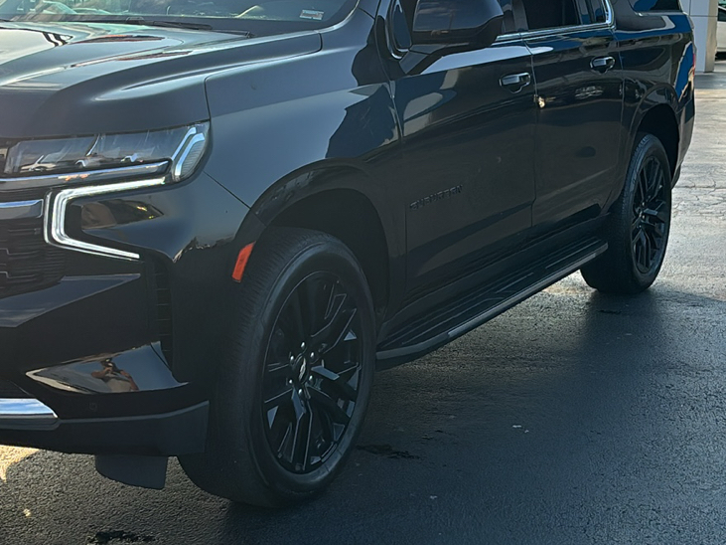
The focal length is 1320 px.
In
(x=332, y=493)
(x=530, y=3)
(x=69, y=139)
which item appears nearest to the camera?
(x=69, y=139)

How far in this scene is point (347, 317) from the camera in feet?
13.8

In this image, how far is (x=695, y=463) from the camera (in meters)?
4.51

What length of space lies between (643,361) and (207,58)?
2.83 metres

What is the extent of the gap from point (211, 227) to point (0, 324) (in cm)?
59

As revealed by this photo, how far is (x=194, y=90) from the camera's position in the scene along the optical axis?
138 inches

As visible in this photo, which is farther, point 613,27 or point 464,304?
point 613,27

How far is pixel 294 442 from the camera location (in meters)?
4.03

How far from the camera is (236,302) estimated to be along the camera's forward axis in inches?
143

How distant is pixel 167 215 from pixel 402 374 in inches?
97.2

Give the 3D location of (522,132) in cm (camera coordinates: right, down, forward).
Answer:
(63, -55, 518)

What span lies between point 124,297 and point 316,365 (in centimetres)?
90

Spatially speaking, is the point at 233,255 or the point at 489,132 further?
the point at 489,132

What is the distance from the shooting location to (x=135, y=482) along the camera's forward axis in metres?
3.60

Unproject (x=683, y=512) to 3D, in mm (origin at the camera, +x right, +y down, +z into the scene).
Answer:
(989, 739, 4085)

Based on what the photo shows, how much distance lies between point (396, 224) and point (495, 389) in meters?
1.30

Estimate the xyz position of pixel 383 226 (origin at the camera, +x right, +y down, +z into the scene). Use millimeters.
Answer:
(68, -150, 4287)

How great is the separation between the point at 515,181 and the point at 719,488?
1.49m

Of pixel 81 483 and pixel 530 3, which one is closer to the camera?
pixel 81 483

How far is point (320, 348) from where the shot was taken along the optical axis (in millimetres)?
4103

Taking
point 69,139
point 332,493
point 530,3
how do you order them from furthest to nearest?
point 530,3
point 332,493
point 69,139

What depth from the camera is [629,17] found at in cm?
645

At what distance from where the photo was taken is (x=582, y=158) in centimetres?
589
